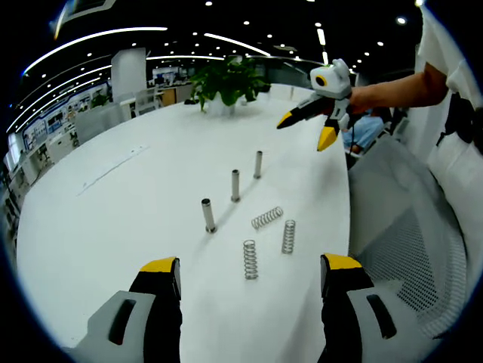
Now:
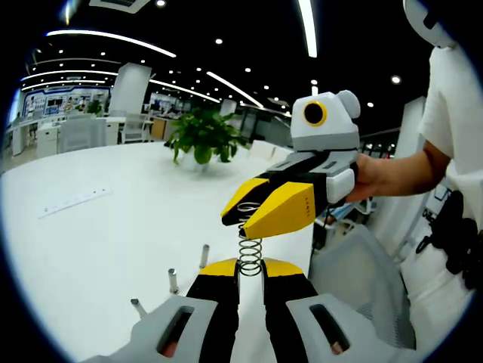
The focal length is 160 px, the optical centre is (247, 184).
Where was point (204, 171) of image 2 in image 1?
[232, 113]
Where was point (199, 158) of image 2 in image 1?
[226, 100]
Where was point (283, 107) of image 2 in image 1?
[291, 52]
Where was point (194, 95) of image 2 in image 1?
[196, 59]
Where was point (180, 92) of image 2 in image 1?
[181, 60]
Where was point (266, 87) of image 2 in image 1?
[270, 35]
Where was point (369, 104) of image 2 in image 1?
[379, 43]
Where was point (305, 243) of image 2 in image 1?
[339, 156]
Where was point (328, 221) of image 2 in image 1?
[354, 150]
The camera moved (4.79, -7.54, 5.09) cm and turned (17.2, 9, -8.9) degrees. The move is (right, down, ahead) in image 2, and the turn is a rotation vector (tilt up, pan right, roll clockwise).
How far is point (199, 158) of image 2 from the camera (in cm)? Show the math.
Same point in image 1: (226, 100)
Lens distortion: too large to triangulate
Depth by eye ≈ 64.5 cm
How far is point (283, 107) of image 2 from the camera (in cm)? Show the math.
Same point in image 1: (291, 52)
Lens distortion: too large to triangulate
Depth by eye ≈ 574.3 cm
